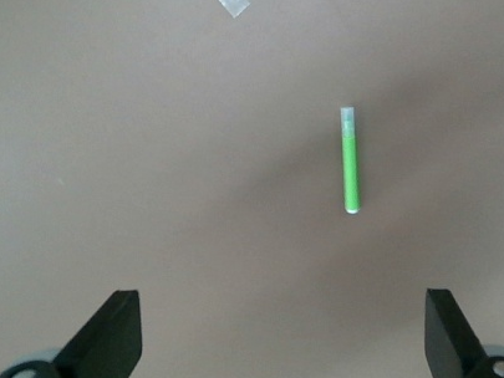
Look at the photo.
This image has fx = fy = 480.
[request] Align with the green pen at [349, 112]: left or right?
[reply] right
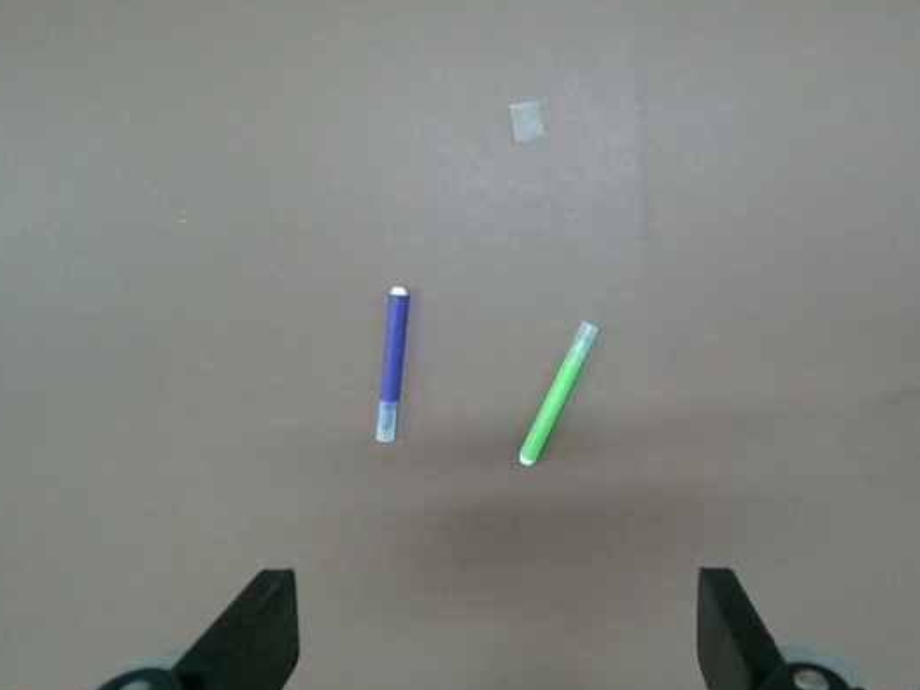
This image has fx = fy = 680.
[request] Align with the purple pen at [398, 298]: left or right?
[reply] left
